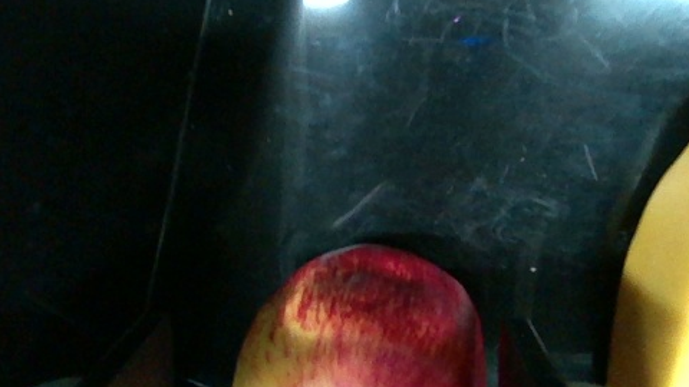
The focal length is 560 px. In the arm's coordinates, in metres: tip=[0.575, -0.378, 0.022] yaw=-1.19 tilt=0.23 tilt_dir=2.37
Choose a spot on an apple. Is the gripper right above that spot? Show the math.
Apple: pixel (361, 370)
Going straight down, the gripper lands at: (335, 346)
Error right in the picture ~ 0.017 m
Error up in the picture ~ 0.017 m, after correcting for the viewing angle (in raw pixels, the point is below the landing spot)
Picture right, in the arm's axes = (cos(yaw), sin(yaw)) = (cos(-1.19), sin(-1.19)) = (0.372, -0.928)
Picture up, in the arm's axes = (-sin(yaw), cos(yaw)) = (0.928, 0.372)
Move = error right * picture right + error up * picture up = 0.017 * (0.372, -0.928) + 0.017 * (0.928, 0.372) = (0.022, -0.009) m
New position = tip + move = (0.575, -0.378) + (0.022, -0.009) = (0.597, -0.387) m
Length of the move = sqrt(0.022**2 + (-0.009)**2) = 0.024 m
Lined up (within 0.02 m)? 0.024 >= 0.02, so no
